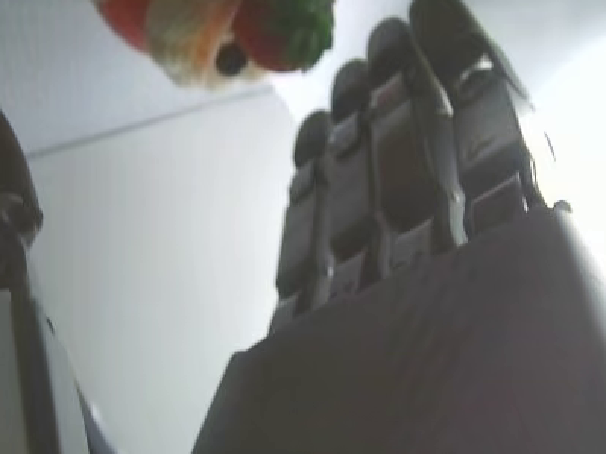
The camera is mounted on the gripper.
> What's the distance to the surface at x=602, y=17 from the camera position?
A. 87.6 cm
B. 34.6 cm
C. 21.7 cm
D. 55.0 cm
C
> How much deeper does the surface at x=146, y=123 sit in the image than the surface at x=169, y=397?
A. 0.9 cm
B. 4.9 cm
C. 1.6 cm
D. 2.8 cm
B
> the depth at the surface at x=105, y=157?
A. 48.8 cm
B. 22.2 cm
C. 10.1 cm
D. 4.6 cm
B
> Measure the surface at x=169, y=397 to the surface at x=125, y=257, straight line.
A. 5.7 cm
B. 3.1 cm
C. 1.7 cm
A
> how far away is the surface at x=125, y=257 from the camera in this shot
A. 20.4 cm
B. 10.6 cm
A
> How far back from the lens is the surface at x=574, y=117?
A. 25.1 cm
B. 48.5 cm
A
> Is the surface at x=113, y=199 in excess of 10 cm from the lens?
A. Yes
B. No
A
